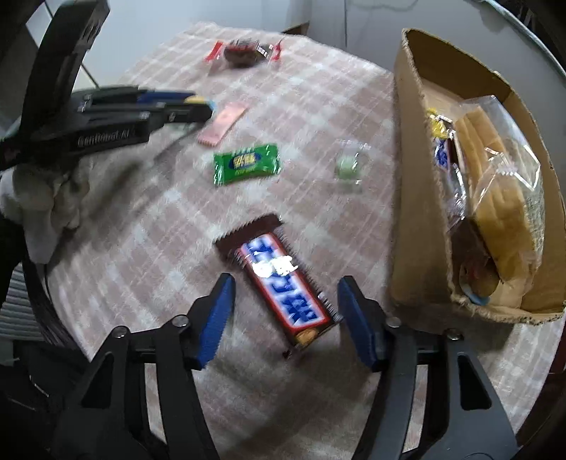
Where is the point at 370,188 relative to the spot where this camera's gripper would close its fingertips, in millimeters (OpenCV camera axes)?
(57, -60, 8)

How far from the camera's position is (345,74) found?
17.7 centimetres

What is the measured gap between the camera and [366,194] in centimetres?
13.6

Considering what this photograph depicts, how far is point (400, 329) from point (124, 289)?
0.549 ft

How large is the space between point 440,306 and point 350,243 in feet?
0.257

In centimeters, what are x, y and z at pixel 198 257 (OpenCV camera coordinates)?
(-5.3, 2.1, 12.7)

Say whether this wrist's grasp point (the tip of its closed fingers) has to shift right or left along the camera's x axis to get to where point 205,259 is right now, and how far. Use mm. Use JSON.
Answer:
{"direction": "left", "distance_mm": 49}

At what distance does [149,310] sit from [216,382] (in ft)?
0.207

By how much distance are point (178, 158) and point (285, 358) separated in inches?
6.29

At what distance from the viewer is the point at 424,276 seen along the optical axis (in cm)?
7.4

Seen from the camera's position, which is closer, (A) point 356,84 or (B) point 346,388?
(B) point 346,388

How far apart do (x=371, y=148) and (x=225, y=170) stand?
0.108m

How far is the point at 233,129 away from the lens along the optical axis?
15.9cm

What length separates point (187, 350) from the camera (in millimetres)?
61

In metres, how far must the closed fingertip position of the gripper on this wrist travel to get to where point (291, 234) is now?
0.030

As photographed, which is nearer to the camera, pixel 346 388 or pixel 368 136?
pixel 346 388

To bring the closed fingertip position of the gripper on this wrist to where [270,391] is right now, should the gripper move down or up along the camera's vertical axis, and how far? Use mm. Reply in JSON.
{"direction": "down", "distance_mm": 61}

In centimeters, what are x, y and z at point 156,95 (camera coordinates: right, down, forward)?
(-11.3, -11.4, 14.4)

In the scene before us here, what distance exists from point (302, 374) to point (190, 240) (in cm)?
10.7

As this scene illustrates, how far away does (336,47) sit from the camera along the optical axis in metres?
0.506

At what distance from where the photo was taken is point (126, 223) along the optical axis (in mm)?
136

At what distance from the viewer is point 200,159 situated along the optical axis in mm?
151

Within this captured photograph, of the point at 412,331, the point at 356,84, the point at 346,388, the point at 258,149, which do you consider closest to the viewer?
the point at 412,331

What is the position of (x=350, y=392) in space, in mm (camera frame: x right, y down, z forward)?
(39, 100, 96)

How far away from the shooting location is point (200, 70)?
19.5cm

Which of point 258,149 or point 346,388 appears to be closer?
point 346,388

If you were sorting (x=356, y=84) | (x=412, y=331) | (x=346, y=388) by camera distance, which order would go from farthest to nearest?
(x=356, y=84), (x=346, y=388), (x=412, y=331)
